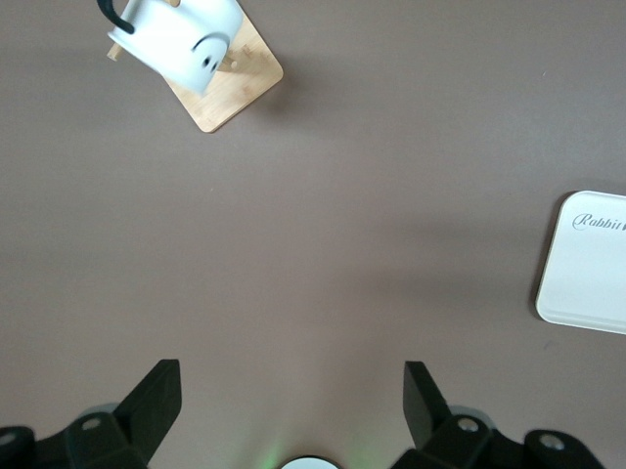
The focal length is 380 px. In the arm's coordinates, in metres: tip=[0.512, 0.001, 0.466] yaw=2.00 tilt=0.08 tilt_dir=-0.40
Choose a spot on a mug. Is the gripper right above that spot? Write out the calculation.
Mug: pixel (181, 41)
Where the gripper would land: (327, 234)
Offset right in the picture ~ -0.109 m
Offset up in the picture ~ 0.205 m
Picture right, in the arm's axes = (cos(yaw), sin(yaw)) = (cos(2.00), sin(2.00)) = (-0.416, 0.909)
Picture up, in the arm's axes = (-sin(yaw), cos(yaw)) = (-0.909, -0.416)
Move = offset right * picture right + offset up * picture up = -0.109 * (-0.416, 0.909) + 0.205 * (-0.909, -0.416) = (-0.141, -0.184) m
Goal = tip + move = (0.512, 0.001) + (-0.141, -0.184) = (0.371, -0.183) m
Length of the move = sqrt((-0.141)**2 + (-0.184)**2) = 0.232 m
Lined up (within 0.02 m)? 0.232 >= 0.02, so no
